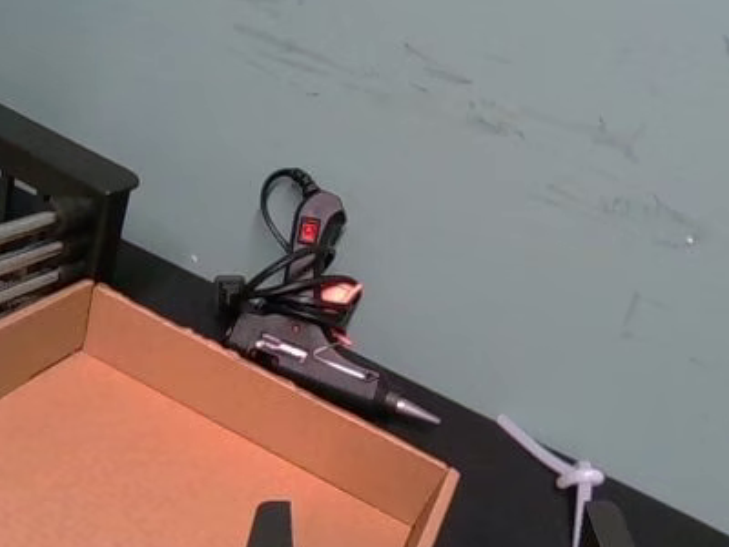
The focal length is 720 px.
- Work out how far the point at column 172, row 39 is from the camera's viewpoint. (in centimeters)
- 43.4 cm, roughly.
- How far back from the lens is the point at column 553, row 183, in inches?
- That's 14.8 in.
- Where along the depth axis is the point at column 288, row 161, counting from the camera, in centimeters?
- Roughly 42.8 cm.
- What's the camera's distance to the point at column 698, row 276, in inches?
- Estimated at 14.2 in.
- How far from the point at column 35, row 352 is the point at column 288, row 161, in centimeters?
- My estimate is 17.3 cm.
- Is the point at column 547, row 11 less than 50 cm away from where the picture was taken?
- yes
